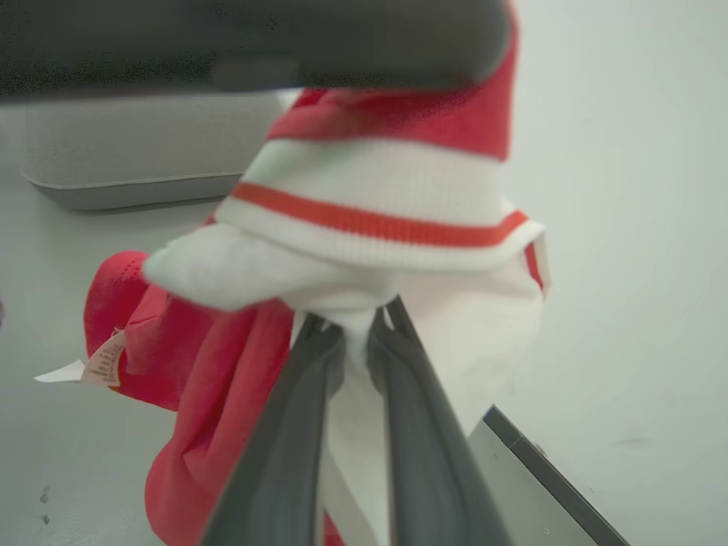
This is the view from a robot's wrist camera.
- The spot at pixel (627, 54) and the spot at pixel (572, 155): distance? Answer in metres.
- 0.122 m
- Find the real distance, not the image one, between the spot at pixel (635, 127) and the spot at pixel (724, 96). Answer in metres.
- Estimated: 0.082 m.
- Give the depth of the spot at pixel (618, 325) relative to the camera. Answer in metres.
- Somewhere near 0.498 m.
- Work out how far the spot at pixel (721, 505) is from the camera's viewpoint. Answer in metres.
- Roughly 0.435 m from the viewpoint.
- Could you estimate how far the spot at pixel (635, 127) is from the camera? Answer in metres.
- Close to 0.450 m.
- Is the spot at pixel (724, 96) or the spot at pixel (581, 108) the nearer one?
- The spot at pixel (724, 96), I think.
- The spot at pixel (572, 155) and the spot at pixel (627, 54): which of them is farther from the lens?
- It would be the spot at pixel (572, 155).
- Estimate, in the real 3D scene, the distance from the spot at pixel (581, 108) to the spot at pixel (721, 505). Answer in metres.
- I get 0.498 m.
